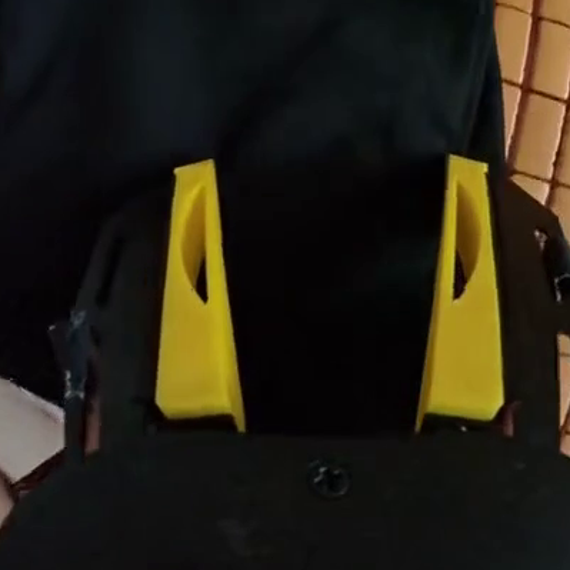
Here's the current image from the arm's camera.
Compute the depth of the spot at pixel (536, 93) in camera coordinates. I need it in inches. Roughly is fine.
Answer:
approx. 6 in
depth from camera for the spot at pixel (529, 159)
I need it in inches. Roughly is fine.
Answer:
approx. 6 in
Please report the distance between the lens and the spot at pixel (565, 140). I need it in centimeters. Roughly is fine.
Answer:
approx. 15 cm
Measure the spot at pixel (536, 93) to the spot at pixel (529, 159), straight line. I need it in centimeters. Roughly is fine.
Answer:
approx. 3 cm
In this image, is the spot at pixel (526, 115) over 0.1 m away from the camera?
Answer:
yes
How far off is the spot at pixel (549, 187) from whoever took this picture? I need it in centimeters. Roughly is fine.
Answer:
approx. 16 cm
